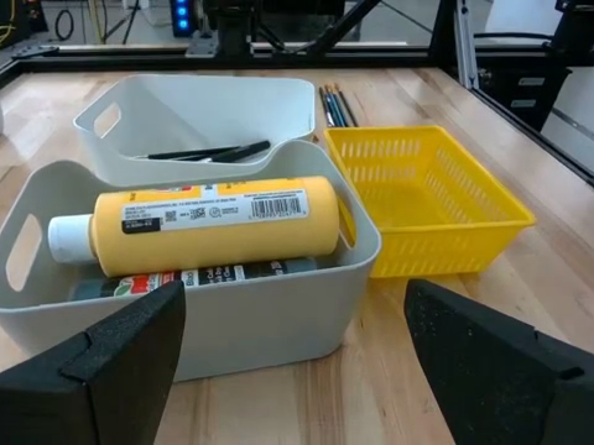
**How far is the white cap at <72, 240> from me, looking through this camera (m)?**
0.214 m

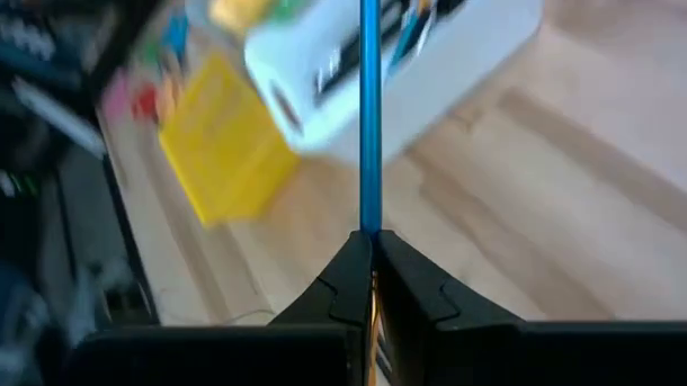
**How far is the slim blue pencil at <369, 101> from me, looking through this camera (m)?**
0.110 m

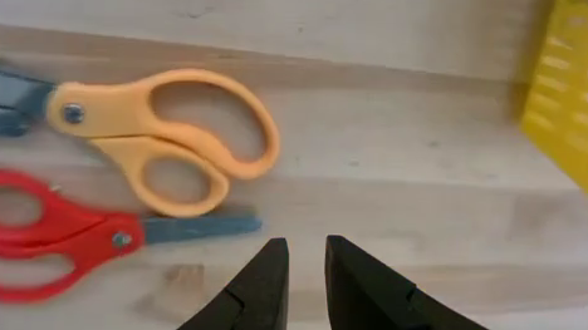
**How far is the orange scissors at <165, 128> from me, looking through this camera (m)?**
0.151 m

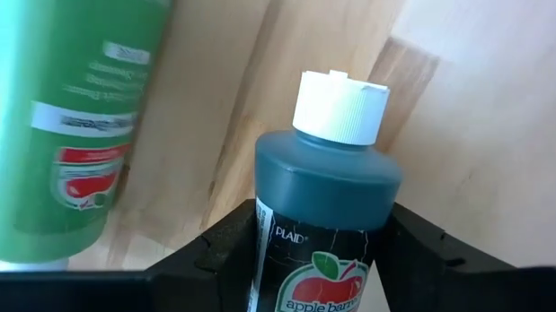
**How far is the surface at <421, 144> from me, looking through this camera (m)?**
0.121 m

